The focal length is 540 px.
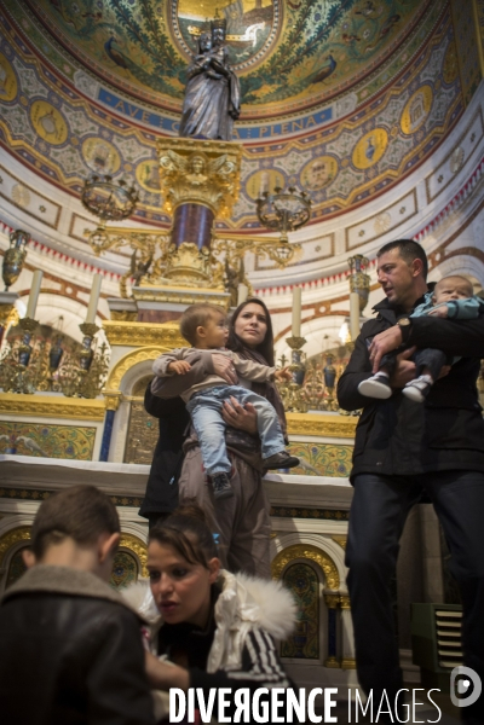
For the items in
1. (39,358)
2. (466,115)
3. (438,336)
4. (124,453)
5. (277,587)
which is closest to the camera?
(277,587)

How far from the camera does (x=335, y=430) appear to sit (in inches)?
144

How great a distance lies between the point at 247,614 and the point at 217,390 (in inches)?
32.2

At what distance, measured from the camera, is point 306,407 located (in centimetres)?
390

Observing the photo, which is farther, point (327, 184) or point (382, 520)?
point (327, 184)

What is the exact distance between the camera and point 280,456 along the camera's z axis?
1.73m

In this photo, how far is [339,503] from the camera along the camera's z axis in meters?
2.35

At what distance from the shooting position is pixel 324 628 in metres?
2.14

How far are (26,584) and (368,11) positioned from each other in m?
12.5

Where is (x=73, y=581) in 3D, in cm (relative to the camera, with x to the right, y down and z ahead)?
(-26, 34, 83)

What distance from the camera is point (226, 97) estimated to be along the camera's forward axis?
693 centimetres

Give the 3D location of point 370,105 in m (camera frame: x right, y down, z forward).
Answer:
(2.60, -5.20, 10.82)

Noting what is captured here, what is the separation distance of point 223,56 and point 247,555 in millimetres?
7761

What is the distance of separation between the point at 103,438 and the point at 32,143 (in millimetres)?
8554

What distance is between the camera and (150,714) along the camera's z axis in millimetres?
744

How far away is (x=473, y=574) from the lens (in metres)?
1.30

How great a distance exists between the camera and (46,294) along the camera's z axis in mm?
9617

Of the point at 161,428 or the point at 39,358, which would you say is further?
the point at 39,358

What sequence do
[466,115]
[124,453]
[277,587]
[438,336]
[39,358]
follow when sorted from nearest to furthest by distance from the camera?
[277,587]
[438,336]
[124,453]
[39,358]
[466,115]

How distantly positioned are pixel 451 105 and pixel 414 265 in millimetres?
8557

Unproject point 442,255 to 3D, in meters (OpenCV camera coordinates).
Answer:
(3.07, -1.64, 8.20)

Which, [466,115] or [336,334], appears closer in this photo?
[466,115]

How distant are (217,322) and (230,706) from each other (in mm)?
1321
